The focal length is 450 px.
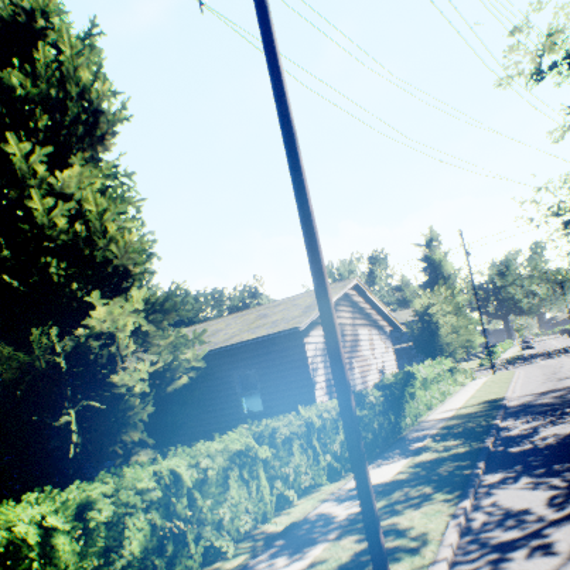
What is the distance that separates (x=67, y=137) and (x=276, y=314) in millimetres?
9348

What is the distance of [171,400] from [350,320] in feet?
27.4

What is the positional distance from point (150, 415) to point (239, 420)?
310cm

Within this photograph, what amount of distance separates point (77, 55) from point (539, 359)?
41917 millimetres

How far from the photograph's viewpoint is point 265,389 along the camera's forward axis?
1580cm

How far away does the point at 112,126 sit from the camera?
17.5 meters

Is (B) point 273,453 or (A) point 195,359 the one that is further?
(A) point 195,359

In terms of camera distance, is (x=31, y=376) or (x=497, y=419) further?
(x=497, y=419)

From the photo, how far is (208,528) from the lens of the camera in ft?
24.1

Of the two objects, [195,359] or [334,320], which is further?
[195,359]

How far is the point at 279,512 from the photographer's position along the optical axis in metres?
9.78

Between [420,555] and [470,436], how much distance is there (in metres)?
8.21

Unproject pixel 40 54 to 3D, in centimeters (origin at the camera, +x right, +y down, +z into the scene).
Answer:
(-755, -698, 1583)

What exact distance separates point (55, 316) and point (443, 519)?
42.0ft

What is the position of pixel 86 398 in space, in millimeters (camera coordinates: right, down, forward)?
(-5813, 3436, 13441)

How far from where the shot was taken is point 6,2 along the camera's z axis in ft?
53.1

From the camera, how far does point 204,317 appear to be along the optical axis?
142ft

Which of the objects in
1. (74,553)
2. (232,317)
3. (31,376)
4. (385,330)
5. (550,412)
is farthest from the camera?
(385,330)

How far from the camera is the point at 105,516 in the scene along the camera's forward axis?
5932 mm

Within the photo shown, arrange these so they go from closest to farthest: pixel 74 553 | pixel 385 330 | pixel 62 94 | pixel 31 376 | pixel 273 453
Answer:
pixel 74 553 < pixel 273 453 < pixel 31 376 < pixel 62 94 < pixel 385 330

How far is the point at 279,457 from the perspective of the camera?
403 inches

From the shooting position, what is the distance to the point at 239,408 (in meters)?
16.3

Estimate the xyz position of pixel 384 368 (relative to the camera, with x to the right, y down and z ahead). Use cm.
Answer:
(496, 426, 2187)
